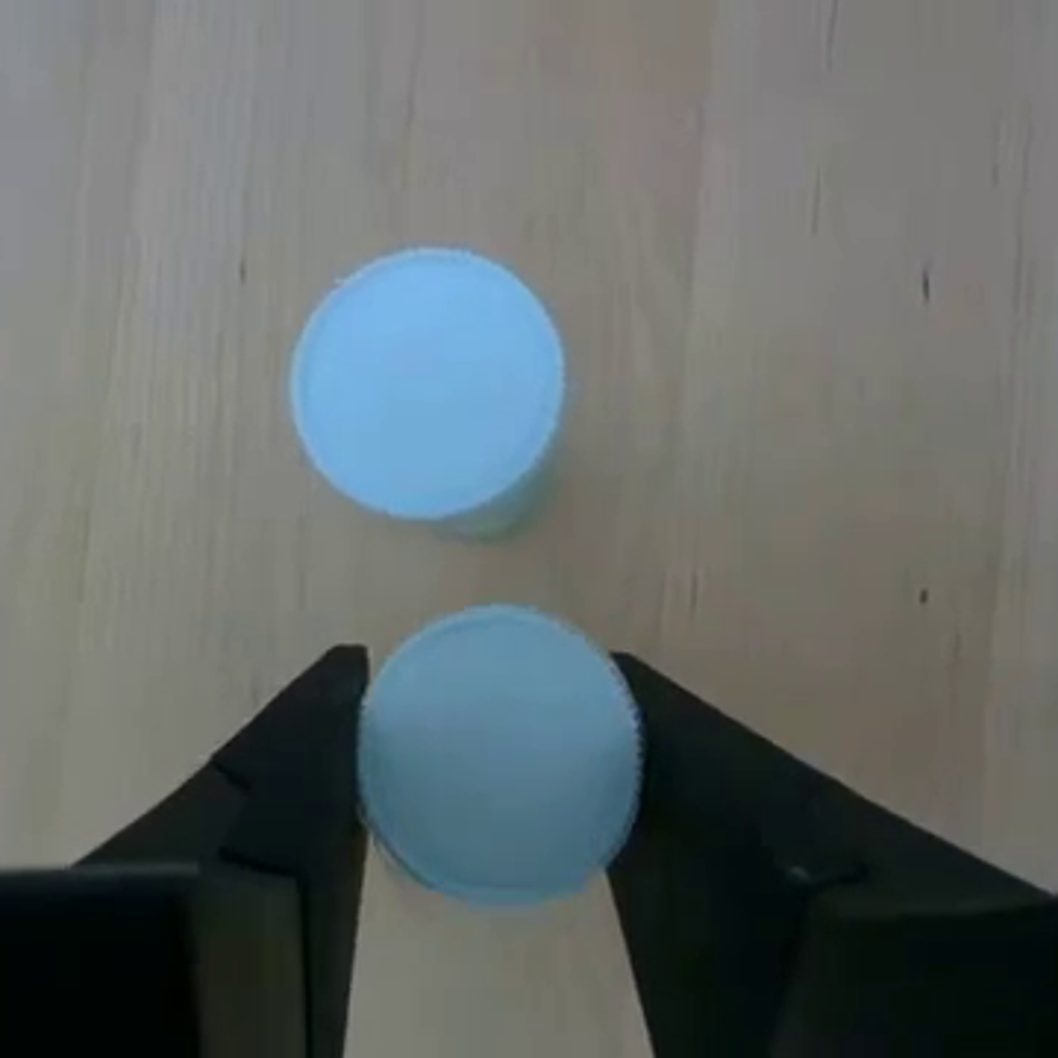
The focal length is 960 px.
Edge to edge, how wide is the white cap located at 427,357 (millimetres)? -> 26
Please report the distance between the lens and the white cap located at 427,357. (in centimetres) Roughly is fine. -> 9
